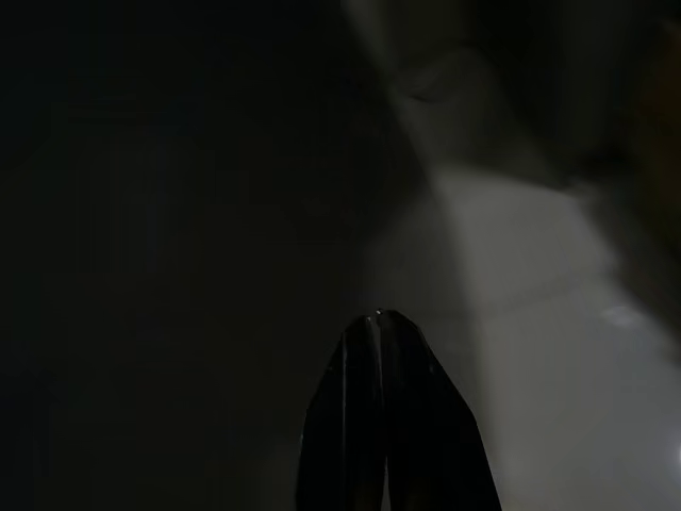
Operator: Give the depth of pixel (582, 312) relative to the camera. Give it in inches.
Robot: 31.8 inches
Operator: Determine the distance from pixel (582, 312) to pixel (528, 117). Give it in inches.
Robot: 15.4 inches
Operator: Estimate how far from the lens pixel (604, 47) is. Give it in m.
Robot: 0.790 meters
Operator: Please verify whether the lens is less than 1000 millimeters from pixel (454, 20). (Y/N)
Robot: Y
